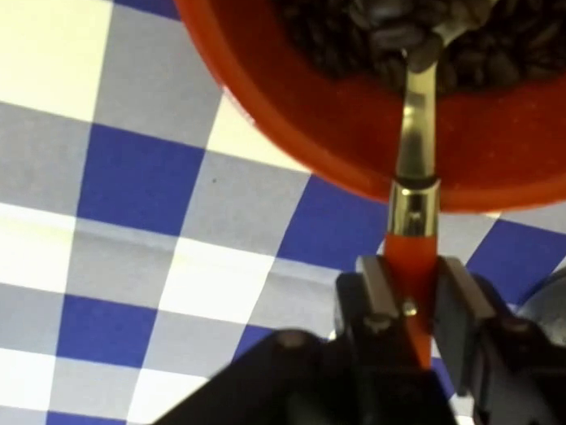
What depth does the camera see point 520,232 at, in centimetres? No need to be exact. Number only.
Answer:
25
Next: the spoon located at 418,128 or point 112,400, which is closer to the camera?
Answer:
spoon located at 418,128
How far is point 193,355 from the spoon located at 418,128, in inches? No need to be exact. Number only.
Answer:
7
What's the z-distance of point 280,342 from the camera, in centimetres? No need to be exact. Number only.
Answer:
12
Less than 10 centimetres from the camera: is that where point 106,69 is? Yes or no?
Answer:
No
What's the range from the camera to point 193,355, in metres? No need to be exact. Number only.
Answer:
0.29
